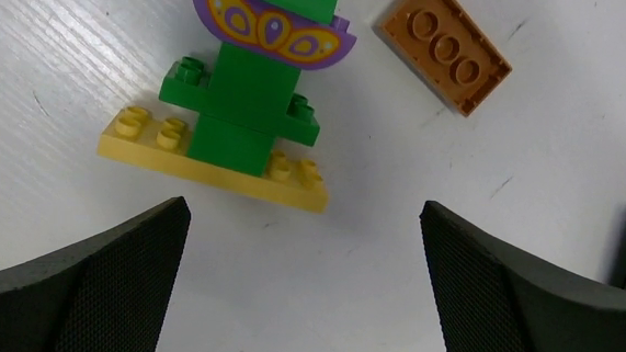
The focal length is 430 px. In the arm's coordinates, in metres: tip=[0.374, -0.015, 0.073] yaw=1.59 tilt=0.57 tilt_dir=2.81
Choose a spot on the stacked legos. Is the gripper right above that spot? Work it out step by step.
Stacked legos: at (239, 82)
Where the gripper would land: (286, 163)
Offset right in the picture ≈ -0.019 m
Offset up in the picture ≈ 0.038 m
Picture right, in the arm's axes = (cos(yaw), sin(yaw)) = (cos(1.59), sin(1.59)) = (-0.019, 1.000)
Picture up, in the arm's axes = (-sin(yaw), cos(yaw)) = (-1.000, -0.019)
Move = offset right × picture right + offset up × picture up = -0.019 × (-0.019, 1.000) + 0.038 × (-1.000, -0.019) = (-0.038, -0.020) m
Goal = tip + move = (0.374, -0.015) + (-0.038, -0.020) = (0.336, -0.035) m
Distance to move = √((-0.038)² + (-0.020)²) = 0.043 m
Lined up (within 0.02 m)? 0.043 ≥ 0.02, so no
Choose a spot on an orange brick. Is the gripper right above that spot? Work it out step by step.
Orange brick: at (444, 42)
Where the gripper would land: (286, 163)
Offset right in the picture ≈ 0.075 m
Offset up in the picture ≈ 0.051 m
Picture right, in the arm's axes = (cos(yaw), sin(yaw)) = (cos(1.59), sin(1.59)) = (-0.019, 1.000)
Picture up, in the arm's axes = (-sin(yaw), cos(yaw)) = (-1.000, -0.019)
Move = offset right × picture right + offset up × picture up = 0.075 × (-0.019, 1.000) + 0.051 × (-1.000, -0.019) = (-0.052, 0.074) m
Goal = tip + move = (0.374, -0.015) + (-0.052, 0.074) = (0.322, 0.059) m
Distance to move = √((-0.052)² + 0.074²) = 0.090 m
Lined up (within 0.02 m)? 0.090 ≥ 0.02, so no
